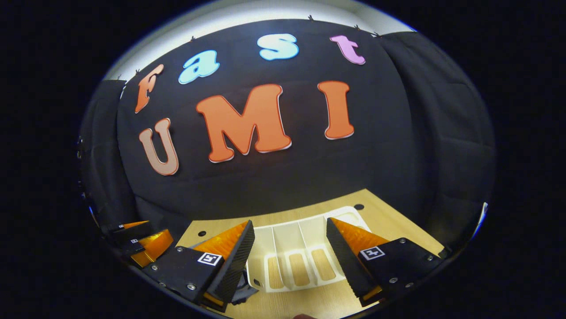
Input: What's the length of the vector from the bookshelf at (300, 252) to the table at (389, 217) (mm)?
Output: about 425 mm
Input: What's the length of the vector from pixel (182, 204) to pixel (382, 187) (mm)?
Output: about 1247 mm
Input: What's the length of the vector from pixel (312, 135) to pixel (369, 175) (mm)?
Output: about 438 mm
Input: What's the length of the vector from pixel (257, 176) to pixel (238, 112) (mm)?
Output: about 315 mm
